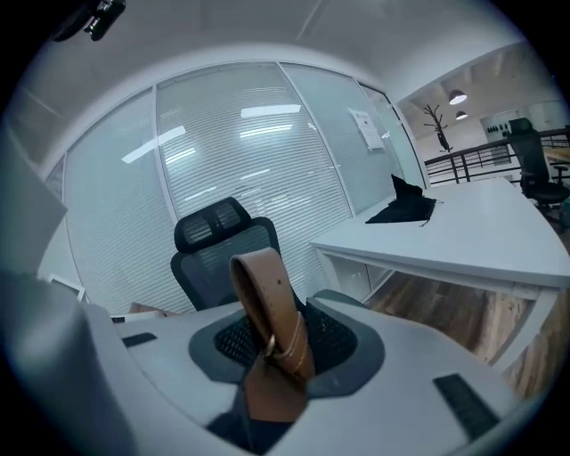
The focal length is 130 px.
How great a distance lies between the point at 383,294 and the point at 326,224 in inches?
34.22

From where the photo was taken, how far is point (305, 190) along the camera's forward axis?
830 millimetres

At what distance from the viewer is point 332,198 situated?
0.895 m

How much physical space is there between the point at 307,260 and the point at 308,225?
0.219m

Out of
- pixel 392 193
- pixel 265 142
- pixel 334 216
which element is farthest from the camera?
pixel 392 193

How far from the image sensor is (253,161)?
2.394ft

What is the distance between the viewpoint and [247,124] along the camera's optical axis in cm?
71.2

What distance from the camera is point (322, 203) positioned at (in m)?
0.869

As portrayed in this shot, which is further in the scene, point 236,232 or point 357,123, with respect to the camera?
point 357,123

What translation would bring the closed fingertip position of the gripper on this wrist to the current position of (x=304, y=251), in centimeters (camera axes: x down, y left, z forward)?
(7.7, -11.2, 71.6)

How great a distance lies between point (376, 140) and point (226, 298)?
1.805 metres

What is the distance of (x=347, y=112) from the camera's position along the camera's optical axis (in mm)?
980

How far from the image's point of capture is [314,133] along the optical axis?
2.823 ft

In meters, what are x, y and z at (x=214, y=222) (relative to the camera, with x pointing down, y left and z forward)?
(-0.038, 0.331, 0.566)

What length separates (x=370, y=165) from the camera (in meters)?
1.040

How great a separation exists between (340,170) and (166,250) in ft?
4.080

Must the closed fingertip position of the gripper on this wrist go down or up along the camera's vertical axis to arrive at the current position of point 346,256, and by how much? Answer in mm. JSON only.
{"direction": "down", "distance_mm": 58}

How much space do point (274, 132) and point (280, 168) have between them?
0.894ft

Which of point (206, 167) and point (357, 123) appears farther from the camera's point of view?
point (357, 123)

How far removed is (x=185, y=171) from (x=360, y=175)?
4.070 ft

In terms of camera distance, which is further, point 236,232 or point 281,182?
point 281,182

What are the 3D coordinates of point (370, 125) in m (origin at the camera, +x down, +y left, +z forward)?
(-1.124, -0.891, 1.072)

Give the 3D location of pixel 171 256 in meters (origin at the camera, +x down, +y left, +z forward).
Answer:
(0.139, 0.630, 0.593)

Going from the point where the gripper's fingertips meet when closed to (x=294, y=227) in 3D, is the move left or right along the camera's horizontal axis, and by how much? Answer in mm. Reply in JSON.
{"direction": "right", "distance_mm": 50}

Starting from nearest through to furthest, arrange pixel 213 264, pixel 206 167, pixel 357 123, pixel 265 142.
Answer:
1. pixel 213 264
2. pixel 206 167
3. pixel 265 142
4. pixel 357 123

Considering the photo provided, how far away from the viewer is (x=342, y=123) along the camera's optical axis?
3.115ft

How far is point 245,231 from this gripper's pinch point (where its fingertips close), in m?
0.547
